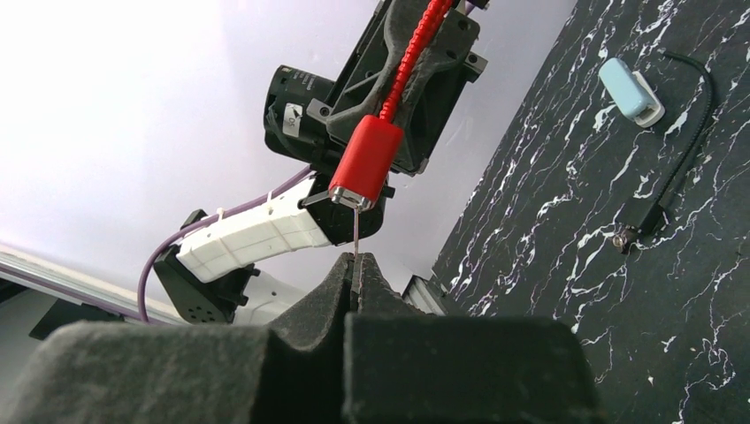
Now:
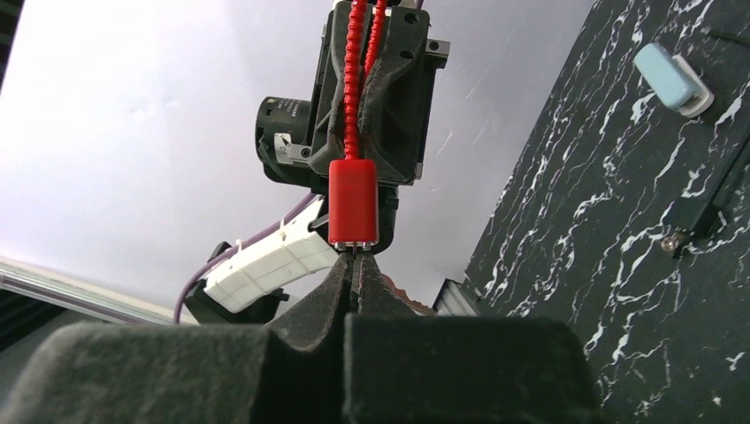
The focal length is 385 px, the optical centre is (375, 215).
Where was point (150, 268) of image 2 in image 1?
[113, 247]
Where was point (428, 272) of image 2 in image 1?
[398, 268]
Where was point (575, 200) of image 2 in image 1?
[539, 201]
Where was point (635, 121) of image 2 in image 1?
[597, 129]
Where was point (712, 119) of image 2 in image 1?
[662, 130]
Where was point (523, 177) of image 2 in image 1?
[492, 180]
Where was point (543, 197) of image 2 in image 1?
[510, 198]
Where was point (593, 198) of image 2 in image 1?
[556, 199]
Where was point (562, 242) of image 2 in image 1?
[525, 240]
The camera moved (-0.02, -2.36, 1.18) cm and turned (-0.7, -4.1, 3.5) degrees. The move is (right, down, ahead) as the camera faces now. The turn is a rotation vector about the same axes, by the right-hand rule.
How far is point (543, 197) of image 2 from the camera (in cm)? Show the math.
In image 1: (510, 198)
Lens distortion: small
Without the rotation = (510, 198) rotated by (0.7, 4.1, -3.5) degrees = (540, 183)
Disparity in y = 183 - 197 = -14 px
Pixels from centre = 183 - 215 = -32 px
Depth = (focal length * move down - pixels from centre * move ahead) / disparity = (385 * (-2.36) - (-32) * 1.18) / (-14) = (-908.6 - (-37.76)) / (-14) = -870.84 / (-14) = 62.2 cm
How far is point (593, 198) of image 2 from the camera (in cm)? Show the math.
In image 1: (556, 199)
Lens distortion: small
Without the rotation = (556, 199) rotated by (0.7, 4.1, -3.5) degrees = (589, 181)
Disparity in y = 181 - 198 = -17 px
Pixels from centre = 181 - 215 = -34 px
Depth = (focal length * move down - pixels from centre * move ahead) / disparity = (385 * (-2.36) - (-34) * 1.18) / (-17) = (-908.6 - (-40.12)) / (-17) = -868.48 / (-17) = 51.1 cm
